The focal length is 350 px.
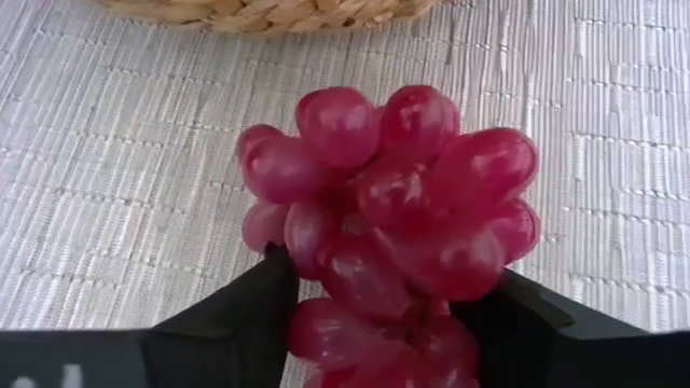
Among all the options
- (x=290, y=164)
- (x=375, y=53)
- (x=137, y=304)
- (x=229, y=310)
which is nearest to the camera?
(x=229, y=310)

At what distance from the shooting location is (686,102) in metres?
0.137

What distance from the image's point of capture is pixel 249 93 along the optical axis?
0.468ft

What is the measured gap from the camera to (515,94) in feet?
0.458

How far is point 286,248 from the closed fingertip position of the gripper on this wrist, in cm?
2.9

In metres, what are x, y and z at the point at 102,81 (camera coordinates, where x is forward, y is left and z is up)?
(0.146, 0.102, 0.049)

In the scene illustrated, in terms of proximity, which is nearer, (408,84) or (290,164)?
(290,164)

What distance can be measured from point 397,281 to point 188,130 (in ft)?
0.349

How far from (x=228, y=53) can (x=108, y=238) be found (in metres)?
0.088

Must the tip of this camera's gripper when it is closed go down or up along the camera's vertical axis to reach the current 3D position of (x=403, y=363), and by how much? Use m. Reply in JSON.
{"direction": "down", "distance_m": 0.019}

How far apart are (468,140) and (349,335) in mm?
54

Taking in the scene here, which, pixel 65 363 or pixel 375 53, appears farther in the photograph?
pixel 375 53

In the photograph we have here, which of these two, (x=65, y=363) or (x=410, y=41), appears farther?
(x=410, y=41)

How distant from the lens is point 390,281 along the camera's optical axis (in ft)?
0.258

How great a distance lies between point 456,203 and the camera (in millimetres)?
81

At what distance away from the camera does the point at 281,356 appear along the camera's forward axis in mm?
86

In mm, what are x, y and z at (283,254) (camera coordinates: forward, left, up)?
(93, 16, -16)

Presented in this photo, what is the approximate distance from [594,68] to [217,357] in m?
0.170

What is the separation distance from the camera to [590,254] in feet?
0.399

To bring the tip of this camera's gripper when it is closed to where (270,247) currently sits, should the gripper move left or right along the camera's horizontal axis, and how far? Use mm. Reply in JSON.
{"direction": "left", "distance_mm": 32}

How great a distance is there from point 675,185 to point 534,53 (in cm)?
7.2

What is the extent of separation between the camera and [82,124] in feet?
0.463

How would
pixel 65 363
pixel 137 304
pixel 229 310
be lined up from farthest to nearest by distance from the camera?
pixel 137 304 → pixel 229 310 → pixel 65 363

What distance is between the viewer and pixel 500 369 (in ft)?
0.249

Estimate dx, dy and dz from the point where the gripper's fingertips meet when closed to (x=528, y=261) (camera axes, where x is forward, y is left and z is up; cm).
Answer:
(1.2, -5.5, -0.4)

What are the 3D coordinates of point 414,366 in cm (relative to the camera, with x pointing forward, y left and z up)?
(7.8, -1.6, -3.8)

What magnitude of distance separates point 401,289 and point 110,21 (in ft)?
0.561
